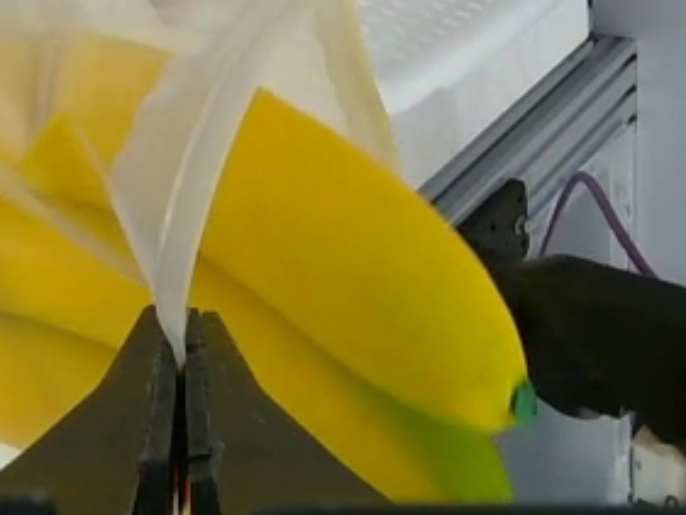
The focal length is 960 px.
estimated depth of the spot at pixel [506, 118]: 0.724 m
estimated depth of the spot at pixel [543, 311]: 0.221 m
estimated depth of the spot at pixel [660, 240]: 0.968 m
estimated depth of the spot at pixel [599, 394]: 0.236 m
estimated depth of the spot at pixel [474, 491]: 0.182 m
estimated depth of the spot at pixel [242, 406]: 0.100 m
